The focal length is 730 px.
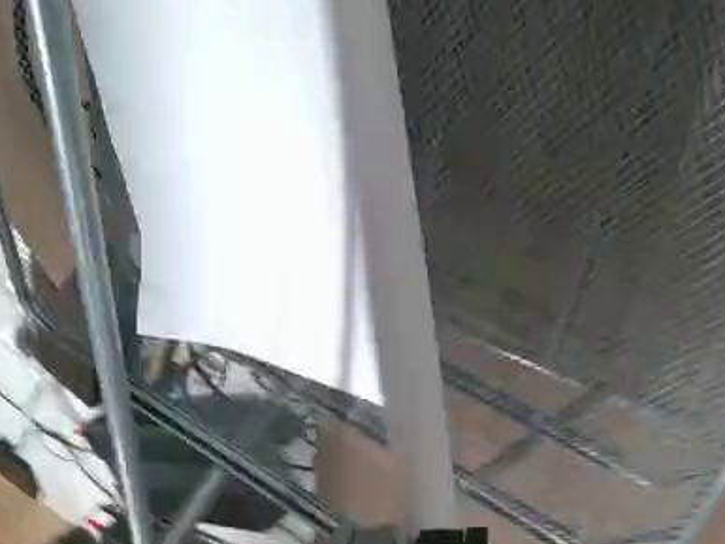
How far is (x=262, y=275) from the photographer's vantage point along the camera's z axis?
321 millimetres

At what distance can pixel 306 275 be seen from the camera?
0.30 m

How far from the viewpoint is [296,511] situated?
32.1cm

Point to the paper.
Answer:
(204, 127)

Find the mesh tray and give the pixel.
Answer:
(675,160)

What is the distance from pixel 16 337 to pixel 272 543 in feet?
1.31

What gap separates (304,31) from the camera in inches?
9.65

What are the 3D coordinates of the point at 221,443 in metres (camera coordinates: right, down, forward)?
(-0.066, 0.081, 0.348)

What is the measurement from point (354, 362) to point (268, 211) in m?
0.07

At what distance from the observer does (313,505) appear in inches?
12.57

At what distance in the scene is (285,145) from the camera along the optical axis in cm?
27.6

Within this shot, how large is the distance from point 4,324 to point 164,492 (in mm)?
279

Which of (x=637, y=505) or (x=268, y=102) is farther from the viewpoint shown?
(x=637, y=505)

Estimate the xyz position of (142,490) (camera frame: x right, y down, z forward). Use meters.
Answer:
(-0.069, 0.070, 0.235)

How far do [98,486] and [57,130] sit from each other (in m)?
0.97

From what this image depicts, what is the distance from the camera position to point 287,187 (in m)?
0.29

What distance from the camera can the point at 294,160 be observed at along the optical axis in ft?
0.91
